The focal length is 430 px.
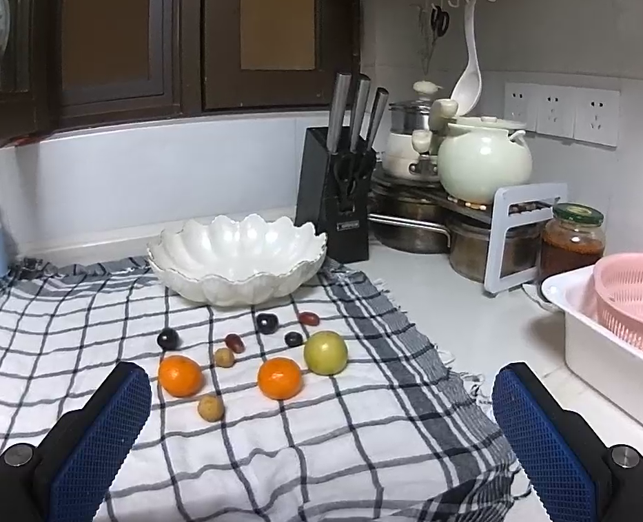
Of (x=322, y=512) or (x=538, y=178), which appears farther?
(x=538, y=178)

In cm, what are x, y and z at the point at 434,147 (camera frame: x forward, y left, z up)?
(72.3, -20.3, 20.3)

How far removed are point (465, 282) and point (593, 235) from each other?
0.740 ft

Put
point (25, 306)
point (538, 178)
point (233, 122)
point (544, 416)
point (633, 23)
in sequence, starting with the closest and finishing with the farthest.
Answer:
1. point (544, 416)
2. point (633, 23)
3. point (25, 306)
4. point (538, 178)
5. point (233, 122)

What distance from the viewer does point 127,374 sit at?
0.102m

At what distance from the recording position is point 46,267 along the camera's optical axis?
2.150 ft

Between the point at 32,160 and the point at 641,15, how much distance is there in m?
1.047

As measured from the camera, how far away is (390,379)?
0.445m

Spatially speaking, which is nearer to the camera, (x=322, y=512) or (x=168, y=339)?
(x=322, y=512)

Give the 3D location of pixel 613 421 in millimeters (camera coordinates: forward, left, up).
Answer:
(346, -304, -172)

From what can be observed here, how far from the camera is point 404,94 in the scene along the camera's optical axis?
2.881 feet

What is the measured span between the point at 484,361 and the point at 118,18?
3.035 feet

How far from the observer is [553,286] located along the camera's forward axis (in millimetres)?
434

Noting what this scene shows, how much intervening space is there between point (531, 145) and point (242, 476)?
0.709 meters

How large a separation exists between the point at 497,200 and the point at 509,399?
51.1cm

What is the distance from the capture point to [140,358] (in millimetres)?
472

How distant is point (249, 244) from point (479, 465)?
0.558m

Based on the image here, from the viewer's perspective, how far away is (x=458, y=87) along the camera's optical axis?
695 millimetres

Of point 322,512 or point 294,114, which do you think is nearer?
point 322,512

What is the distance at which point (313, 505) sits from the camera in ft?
0.948

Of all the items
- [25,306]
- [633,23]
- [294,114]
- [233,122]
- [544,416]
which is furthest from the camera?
[294,114]

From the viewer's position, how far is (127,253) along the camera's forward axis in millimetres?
749

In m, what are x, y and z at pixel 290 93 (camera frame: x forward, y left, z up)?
(0.858, 0.067, 0.357)
